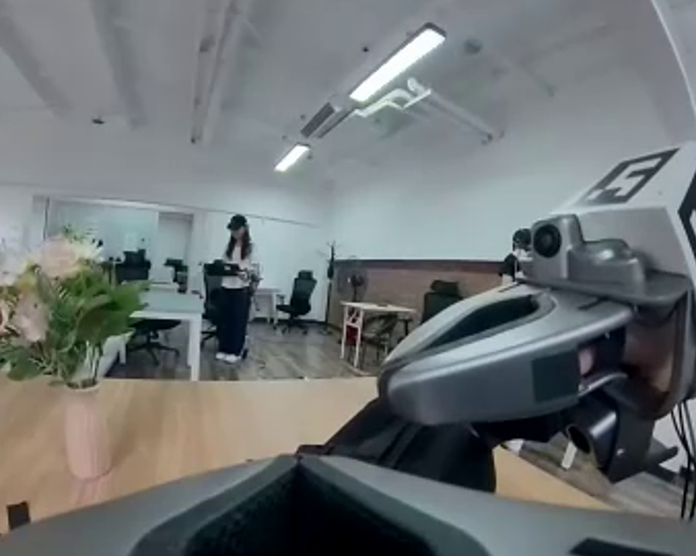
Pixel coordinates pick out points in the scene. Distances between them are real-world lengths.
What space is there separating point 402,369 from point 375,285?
4.743 metres

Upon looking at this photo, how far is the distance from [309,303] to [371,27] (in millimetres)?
4010

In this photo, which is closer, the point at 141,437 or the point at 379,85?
the point at 141,437

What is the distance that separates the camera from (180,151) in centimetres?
481.4

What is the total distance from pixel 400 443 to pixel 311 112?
187.18 inches

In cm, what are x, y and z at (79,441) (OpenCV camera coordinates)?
(-32.4, 20.0, 26.1)

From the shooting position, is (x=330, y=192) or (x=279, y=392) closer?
(x=279, y=392)

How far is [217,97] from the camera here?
359.9 cm

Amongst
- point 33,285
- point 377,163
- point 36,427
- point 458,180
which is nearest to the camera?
point 33,285

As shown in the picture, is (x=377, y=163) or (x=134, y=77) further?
(x=377, y=163)

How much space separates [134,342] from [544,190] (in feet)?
14.711

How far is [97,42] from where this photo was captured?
230.6 cm

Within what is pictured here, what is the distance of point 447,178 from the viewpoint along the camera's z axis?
12.698 ft

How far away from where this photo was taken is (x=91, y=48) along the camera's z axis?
2487mm

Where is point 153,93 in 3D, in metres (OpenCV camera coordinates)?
(-2.682, -2.766, 3.634)

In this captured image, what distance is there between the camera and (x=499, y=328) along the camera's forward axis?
12.6cm

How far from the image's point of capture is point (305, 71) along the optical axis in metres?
3.321

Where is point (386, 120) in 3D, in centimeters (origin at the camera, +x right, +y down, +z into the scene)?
(53.9, -206.5, 394.5)

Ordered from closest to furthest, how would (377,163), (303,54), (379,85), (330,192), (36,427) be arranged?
1. (36,427)
2. (379,85)
3. (303,54)
4. (377,163)
5. (330,192)

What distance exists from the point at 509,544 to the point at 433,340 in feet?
0.331

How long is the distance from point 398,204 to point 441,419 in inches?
183.72

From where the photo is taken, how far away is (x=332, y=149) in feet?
16.281

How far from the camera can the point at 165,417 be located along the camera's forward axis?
475 millimetres
